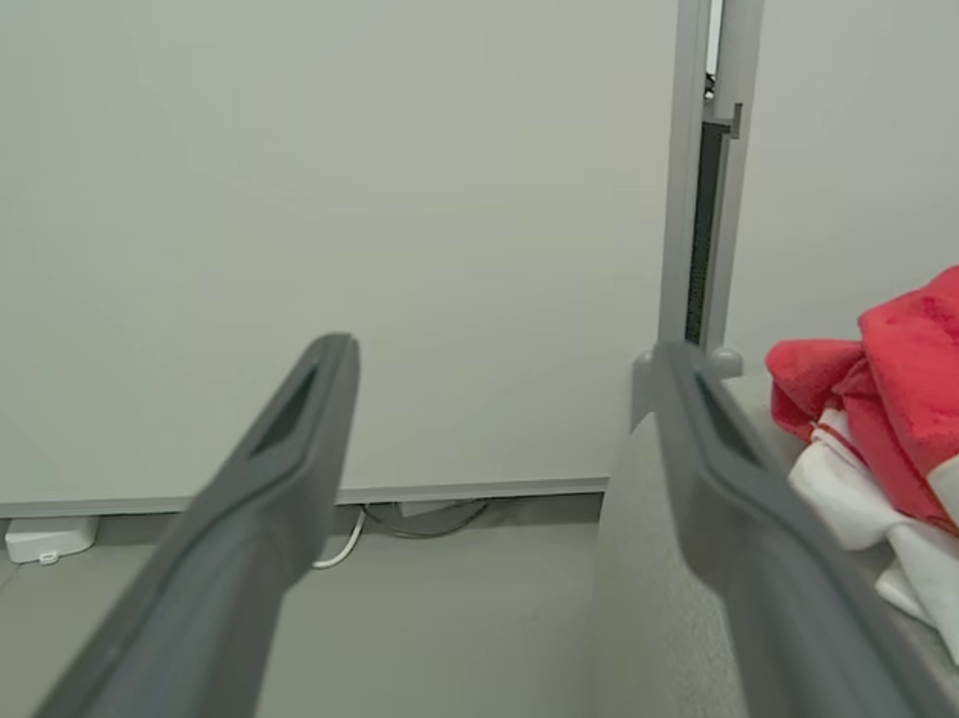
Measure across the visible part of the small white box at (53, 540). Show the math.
Real size: about 9.8 cm
Edges: (5, 540), (93, 540)
Size in the image = 93 - 5 = 88 px
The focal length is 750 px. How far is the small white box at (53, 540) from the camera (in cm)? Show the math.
Depth = focal length * real size / size in the image = 750 * 9.8 / 88 = 83.5 cm
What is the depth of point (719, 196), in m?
0.747
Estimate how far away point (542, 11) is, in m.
0.669
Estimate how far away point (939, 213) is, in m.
0.757
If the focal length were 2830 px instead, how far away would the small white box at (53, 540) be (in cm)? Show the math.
Depth = focal length * real size / size in the image = 2830 * 9.8 / 88 = 315.2 cm
